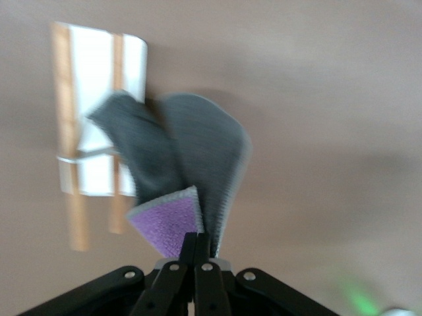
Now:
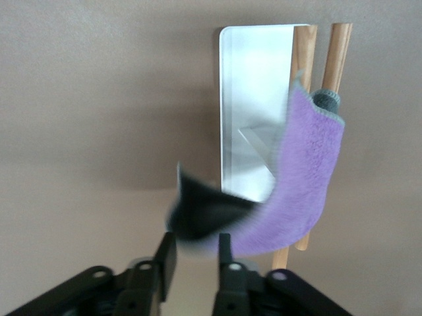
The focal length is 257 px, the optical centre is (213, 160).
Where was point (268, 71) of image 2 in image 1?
[108, 73]
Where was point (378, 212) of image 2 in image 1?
[229, 218]
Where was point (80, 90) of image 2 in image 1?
out of view
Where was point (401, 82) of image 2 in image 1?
[235, 103]
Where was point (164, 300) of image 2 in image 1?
on the gripper
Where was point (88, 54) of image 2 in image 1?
out of view
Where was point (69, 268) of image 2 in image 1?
out of view
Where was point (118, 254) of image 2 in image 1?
out of view
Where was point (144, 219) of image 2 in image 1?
out of view
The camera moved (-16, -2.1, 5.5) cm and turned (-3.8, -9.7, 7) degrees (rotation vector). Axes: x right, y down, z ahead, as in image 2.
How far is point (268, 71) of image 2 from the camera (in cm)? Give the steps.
In image 1: (108, 73)
Lens distortion: small
Corrected for the turn = (108, 73) rotated by (3.8, 9.7, -7) degrees = (144, 70)
Parallax in x = 144 - 268 = -124 px
Pixels from centre = 144 - 213 = -69 px
Depth = (focal length * move right - pixels from centre * move ahead) / parallax = (257 * (-16) - (-69) * 5.5) / (-124) = (-4112 - (-379.5)) / (-124) = -3732.5 / (-124) = 30.1 cm
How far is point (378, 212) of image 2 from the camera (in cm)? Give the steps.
In image 1: (229, 218)
Lens distortion: small
Corrected for the turn = (229, 218) rotated by (3.8, 9.7, -7) degrees = (279, 197)
Parallax in x = 279 - 378 = -99 px
Pixels from centre = 279 - 213 = 66 px
Depth = (focal length * move right - pixels from centre * move ahead) / parallax = (257 * (-16) - 66 * 5.5) / (-99) = (-4112 - 363) / (-99) = -4475 / (-99) = 45.2 cm
